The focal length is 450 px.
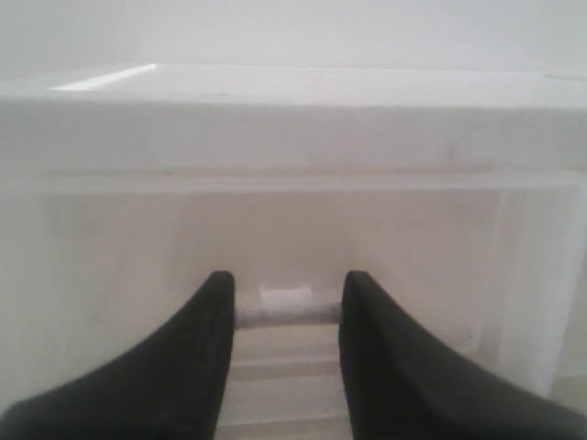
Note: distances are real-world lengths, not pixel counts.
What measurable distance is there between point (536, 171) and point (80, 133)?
0.128 metres

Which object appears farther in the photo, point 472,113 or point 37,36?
point 37,36

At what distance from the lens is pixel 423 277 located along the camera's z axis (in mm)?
165

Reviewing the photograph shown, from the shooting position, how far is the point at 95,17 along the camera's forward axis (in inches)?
12.31

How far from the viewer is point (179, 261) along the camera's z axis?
0.148 meters

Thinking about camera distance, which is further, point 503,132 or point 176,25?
point 176,25

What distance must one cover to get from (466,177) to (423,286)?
4.8 cm

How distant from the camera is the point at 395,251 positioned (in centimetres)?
15.8

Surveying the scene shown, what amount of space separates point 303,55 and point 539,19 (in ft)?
0.636

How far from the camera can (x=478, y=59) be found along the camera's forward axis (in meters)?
0.371

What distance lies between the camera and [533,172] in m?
0.137

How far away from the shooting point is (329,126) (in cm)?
11.8

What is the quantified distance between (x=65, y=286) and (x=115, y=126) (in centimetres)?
6.2

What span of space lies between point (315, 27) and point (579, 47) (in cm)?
22.5

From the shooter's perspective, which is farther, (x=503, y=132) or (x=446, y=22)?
(x=446, y=22)

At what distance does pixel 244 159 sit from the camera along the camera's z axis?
0.389 feet

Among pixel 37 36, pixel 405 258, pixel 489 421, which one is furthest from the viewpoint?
pixel 37 36

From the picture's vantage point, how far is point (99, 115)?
0.111 meters

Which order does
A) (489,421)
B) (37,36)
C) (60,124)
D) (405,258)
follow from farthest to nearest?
(37,36) > (405,258) > (60,124) > (489,421)

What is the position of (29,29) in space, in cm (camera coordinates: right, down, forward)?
(-17.7, -11.5, 30.9)

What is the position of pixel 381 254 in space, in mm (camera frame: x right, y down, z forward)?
(31, 19, 158)

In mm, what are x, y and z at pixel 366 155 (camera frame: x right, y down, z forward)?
(20, -12, 122)

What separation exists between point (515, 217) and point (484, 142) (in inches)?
1.82
